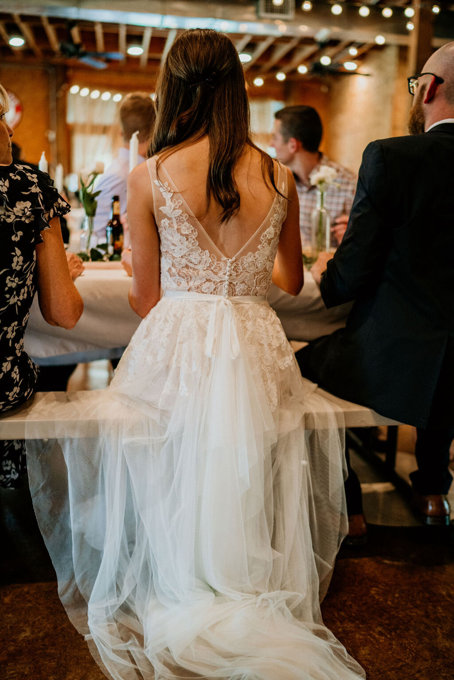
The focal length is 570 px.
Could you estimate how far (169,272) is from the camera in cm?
152

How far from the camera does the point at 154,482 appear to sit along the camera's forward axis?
142cm

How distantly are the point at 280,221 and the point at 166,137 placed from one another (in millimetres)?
374

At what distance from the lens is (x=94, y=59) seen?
23.3ft

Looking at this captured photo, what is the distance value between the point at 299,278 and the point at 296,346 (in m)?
1.51

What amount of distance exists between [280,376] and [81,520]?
2.13 ft

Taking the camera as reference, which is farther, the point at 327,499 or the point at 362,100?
the point at 362,100

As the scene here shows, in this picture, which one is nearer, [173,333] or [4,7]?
[173,333]

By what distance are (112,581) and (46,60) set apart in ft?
31.7

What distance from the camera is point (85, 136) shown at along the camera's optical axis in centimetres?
980

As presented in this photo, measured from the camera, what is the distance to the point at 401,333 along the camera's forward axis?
160 cm

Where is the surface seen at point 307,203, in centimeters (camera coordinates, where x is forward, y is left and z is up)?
(376, -54, 91)

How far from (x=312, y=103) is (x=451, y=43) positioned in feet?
30.1

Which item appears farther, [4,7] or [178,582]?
[4,7]

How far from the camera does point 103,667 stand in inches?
52.6

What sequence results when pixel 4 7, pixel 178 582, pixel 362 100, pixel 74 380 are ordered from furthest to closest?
pixel 362 100 → pixel 4 7 → pixel 74 380 → pixel 178 582

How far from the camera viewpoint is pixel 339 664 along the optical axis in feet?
4.17

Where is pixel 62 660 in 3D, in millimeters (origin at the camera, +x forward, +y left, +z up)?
(1381, 400, -781)

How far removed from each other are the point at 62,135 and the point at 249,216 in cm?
914

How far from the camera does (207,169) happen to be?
55.3 inches

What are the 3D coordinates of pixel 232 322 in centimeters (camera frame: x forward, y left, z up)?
(145, -2, 5)

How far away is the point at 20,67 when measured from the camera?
9156 millimetres

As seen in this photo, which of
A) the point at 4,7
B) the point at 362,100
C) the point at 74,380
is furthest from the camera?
the point at 362,100
